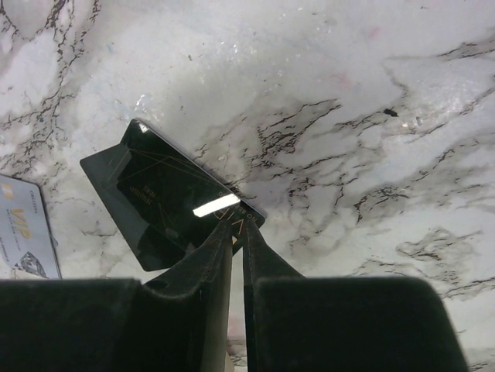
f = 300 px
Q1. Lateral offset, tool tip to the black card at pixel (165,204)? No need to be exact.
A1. Left 43 millimetres.

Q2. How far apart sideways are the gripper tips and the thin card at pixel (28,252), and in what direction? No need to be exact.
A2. Left 166 millimetres.

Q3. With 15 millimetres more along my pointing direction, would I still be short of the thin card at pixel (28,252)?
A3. Yes.

